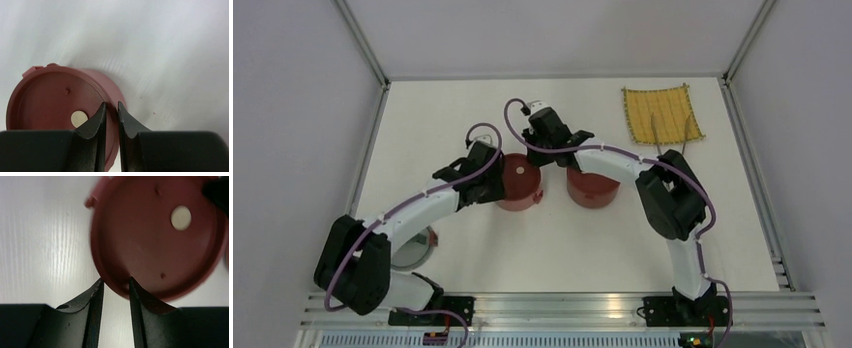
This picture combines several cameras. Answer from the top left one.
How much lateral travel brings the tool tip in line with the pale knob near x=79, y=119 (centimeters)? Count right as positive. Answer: -3.8
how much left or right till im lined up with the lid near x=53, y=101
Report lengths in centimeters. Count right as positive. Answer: -7.0
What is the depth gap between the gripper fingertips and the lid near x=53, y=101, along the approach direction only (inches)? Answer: 0.6
